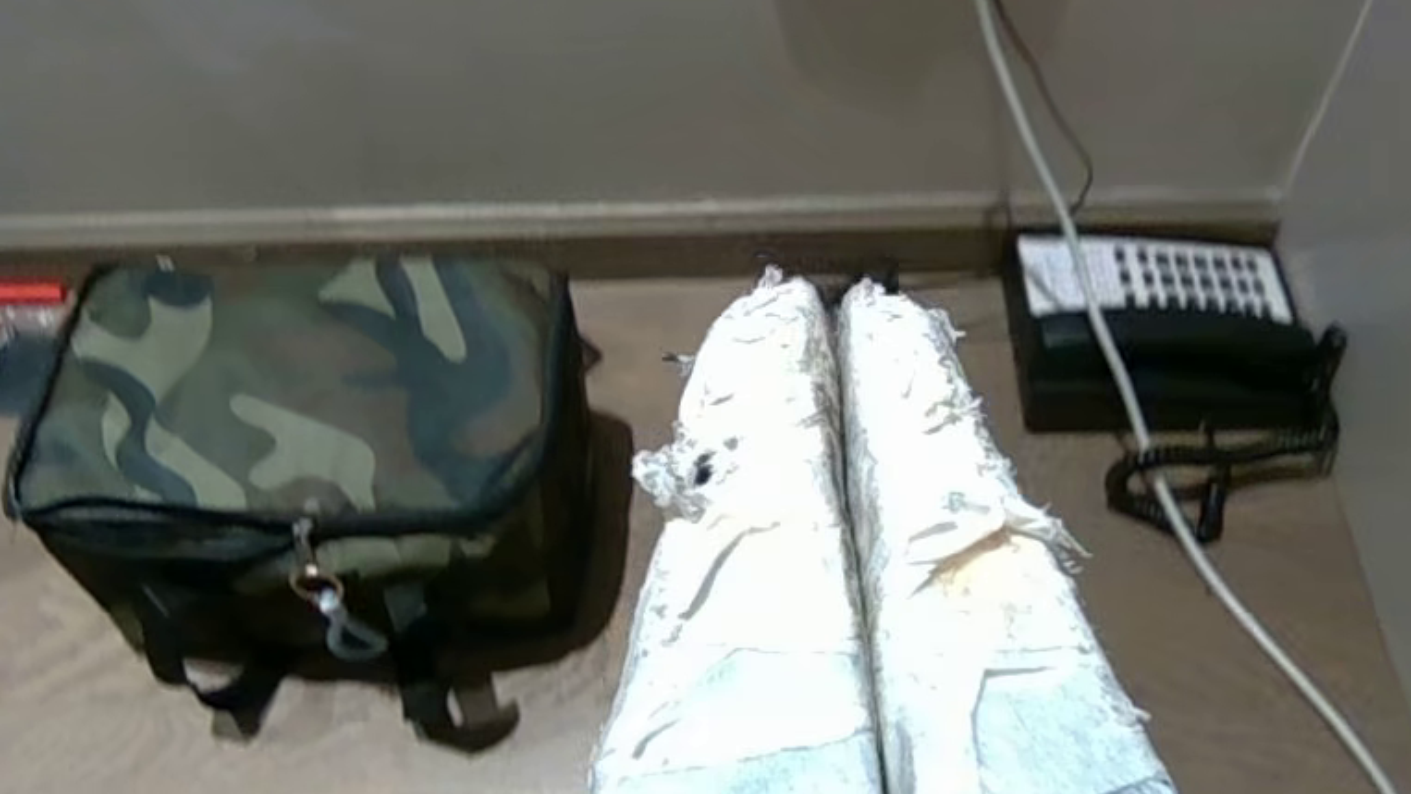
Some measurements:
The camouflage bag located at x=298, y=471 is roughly 13 inches across.
